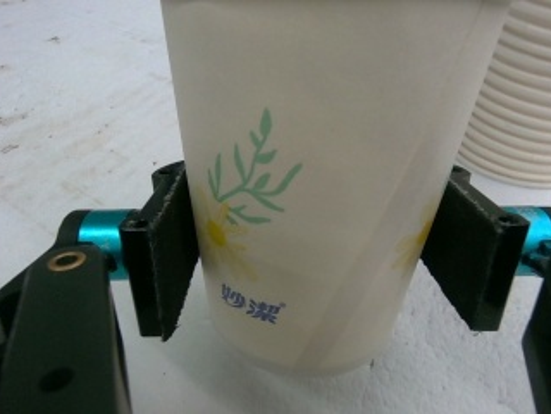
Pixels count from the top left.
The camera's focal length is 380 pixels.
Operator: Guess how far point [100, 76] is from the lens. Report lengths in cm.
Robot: About 25 centimetres.
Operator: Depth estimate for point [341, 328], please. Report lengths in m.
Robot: About 0.08 metres.
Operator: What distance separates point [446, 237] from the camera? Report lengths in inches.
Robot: About 3 inches.
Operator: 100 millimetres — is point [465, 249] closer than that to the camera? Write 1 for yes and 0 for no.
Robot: 1
